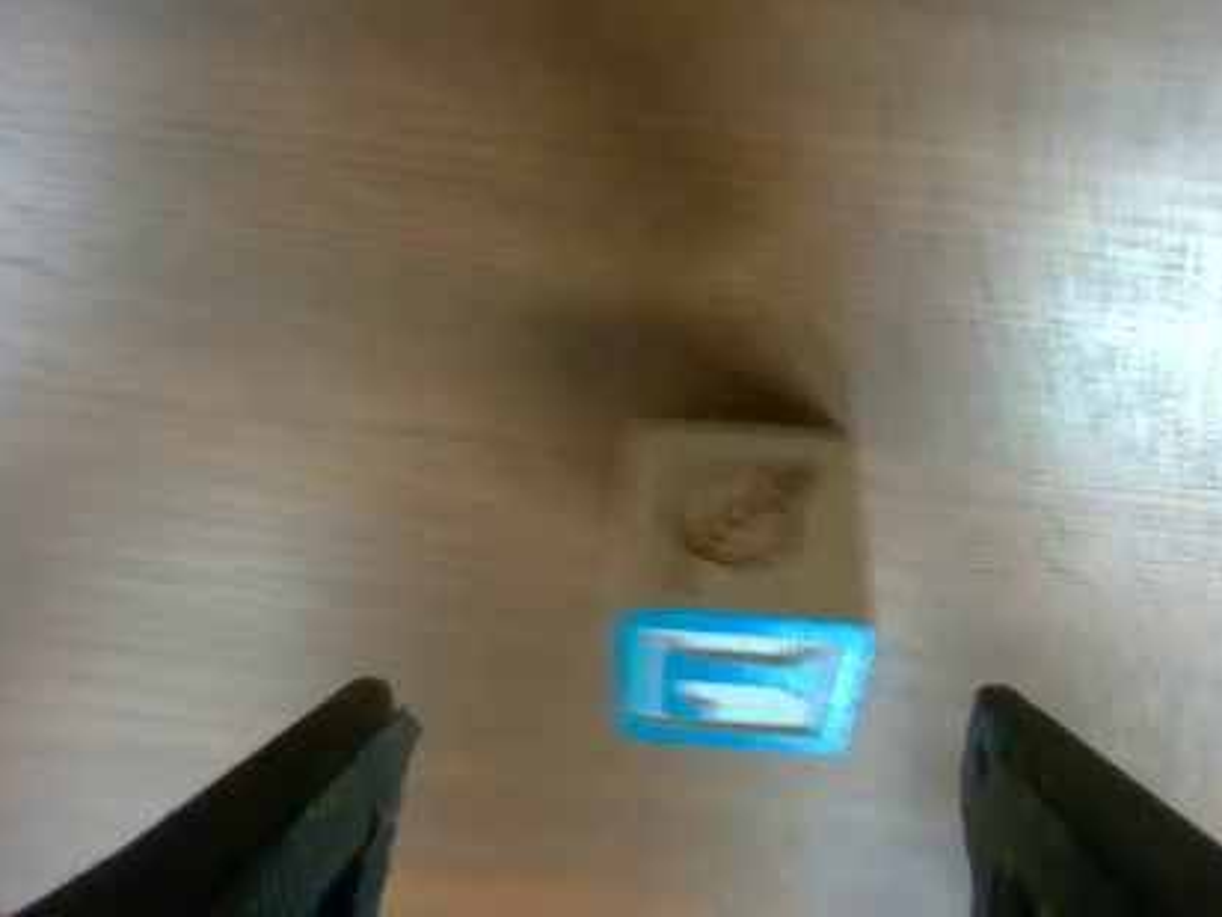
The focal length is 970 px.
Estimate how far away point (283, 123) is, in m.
0.106
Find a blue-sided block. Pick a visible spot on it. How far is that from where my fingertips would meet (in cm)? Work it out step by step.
Where the fingertips would meet: at (674, 733), depth ≈ 9.5 cm
Blue-sided block: at (740, 681), depth ≈ 11.8 cm
Ahead = object depth - fingertip depth = 11.8 - 9.5 = 2.3 cm
Right of the fingertips ≈ 0.8 cm
Down from the fingertips ≈ 0.2 cm
Distance = √(ahead² + right² + down²) = √(2.3² + 0.8² + 0.2²) = 2.4 cm
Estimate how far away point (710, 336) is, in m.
0.122
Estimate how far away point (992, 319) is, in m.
0.118
